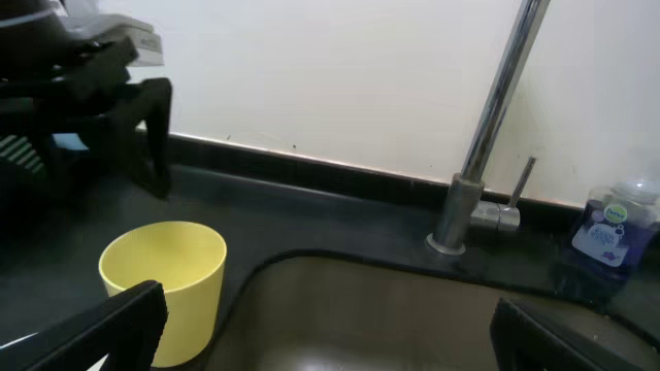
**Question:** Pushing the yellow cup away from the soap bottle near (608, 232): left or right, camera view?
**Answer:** left

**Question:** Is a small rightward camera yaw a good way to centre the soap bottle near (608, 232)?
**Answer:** yes

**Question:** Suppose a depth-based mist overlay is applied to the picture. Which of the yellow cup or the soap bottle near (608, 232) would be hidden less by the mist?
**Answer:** the yellow cup

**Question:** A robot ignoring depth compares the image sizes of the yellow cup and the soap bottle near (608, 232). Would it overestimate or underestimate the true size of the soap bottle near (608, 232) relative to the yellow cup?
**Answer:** underestimate

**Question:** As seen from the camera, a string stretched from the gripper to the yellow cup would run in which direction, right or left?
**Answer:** left

